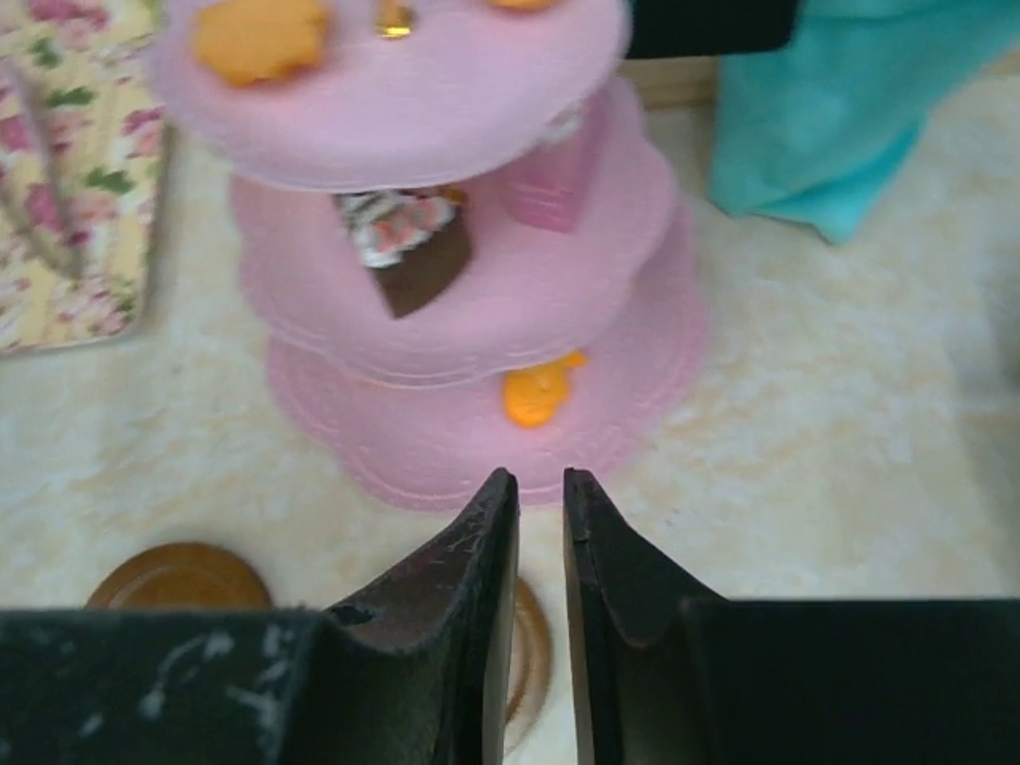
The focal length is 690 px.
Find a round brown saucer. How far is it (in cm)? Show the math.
Location: (187, 574)
Endpoints: (109, 576), (257, 576)
Size in the image = 257 − 109 = 148 px
Real size ≈ 8.4 cm
Depth = focal length × real size / size in the image = 690 × 8.4 / 148 = 39.2 cm
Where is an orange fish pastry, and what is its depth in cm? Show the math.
Location: (258, 40)
Endpoints: (193, 43), (324, 43)
Size in the image = 324 − 193 = 131 px
Real size ≈ 4.2 cm
Depth = focal length × real size / size in the image = 690 × 4.2 / 131 = 22.1 cm
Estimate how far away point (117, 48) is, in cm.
51.8
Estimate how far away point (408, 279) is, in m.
0.289
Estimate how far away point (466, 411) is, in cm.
39.7
